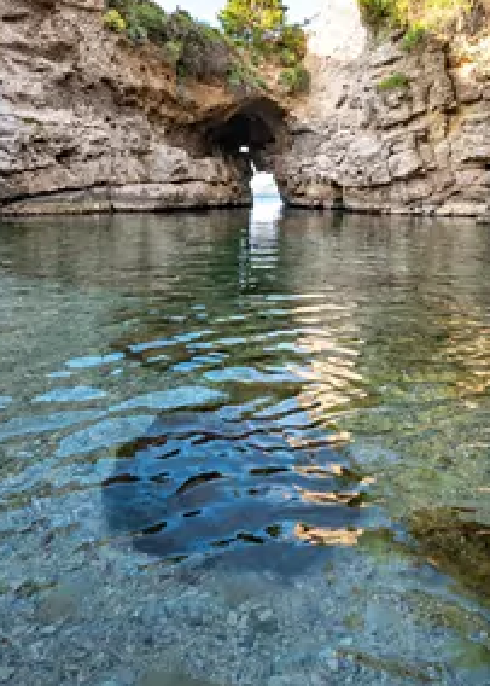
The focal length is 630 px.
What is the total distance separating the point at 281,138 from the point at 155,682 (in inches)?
1087

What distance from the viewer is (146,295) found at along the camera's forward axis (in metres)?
6.67

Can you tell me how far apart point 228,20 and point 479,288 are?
22749mm

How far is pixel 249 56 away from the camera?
83.0ft

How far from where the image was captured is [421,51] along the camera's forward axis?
67.3ft

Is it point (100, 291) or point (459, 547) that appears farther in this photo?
point (100, 291)

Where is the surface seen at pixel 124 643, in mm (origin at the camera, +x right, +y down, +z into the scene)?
(-331, 826, 1968)

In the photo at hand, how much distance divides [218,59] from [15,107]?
9.24 metres

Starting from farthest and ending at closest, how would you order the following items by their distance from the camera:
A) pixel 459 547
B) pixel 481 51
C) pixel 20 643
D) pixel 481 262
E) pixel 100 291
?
1. pixel 481 51
2. pixel 481 262
3. pixel 100 291
4. pixel 459 547
5. pixel 20 643

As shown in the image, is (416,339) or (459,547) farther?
(416,339)

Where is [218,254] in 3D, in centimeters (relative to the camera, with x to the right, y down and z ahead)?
(-41, -142, 997)

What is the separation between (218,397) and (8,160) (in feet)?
53.4

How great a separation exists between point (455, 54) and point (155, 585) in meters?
21.7

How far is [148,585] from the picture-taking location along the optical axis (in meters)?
2.20

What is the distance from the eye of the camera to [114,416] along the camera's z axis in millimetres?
3558

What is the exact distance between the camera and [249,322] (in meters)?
5.63

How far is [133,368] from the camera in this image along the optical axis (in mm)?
4363

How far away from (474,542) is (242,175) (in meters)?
32.9

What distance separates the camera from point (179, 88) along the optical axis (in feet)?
77.0

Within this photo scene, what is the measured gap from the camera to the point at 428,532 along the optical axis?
96.6 inches

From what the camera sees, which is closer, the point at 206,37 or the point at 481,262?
the point at 481,262

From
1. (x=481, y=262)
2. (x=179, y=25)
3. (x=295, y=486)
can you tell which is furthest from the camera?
(x=179, y=25)

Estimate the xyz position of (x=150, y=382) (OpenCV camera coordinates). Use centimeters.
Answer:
(-58, 23, 408)
